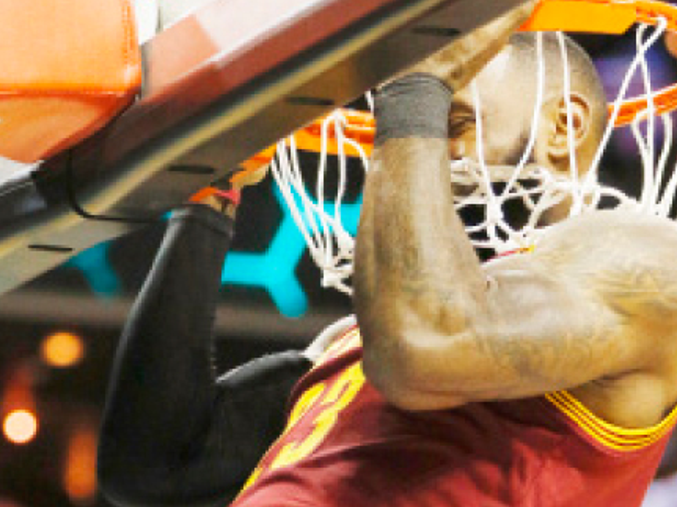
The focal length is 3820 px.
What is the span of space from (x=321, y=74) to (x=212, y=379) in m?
1.84

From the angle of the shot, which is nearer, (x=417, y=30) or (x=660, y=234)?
(x=417, y=30)

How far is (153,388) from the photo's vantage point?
567 cm

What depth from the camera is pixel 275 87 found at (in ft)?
13.2

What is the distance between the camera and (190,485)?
5.71 metres

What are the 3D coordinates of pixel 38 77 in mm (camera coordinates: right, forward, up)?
(-329, 4178, 193)

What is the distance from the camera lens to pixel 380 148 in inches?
178

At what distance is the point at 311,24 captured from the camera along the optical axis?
3.93 m

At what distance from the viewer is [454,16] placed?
3.84 metres

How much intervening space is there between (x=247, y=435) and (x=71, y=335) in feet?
21.2

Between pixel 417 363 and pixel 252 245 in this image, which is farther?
pixel 252 245

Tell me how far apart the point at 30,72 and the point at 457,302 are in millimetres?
572

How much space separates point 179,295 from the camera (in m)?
5.68

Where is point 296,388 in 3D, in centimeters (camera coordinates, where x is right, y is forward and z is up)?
(-6, 554, -20)

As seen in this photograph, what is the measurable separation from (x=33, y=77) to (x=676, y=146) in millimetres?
7210

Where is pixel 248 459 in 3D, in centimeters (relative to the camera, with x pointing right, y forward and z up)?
(-13, 576, -31)

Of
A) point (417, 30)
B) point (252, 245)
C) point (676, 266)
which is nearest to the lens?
point (417, 30)

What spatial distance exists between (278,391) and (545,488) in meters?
1.13

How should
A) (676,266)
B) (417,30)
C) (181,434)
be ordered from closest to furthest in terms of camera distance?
1. (417,30)
2. (676,266)
3. (181,434)

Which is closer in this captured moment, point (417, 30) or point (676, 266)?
point (417, 30)

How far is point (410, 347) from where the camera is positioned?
434 cm

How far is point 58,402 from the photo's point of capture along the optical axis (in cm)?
1407

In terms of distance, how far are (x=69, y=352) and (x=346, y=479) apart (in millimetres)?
8217
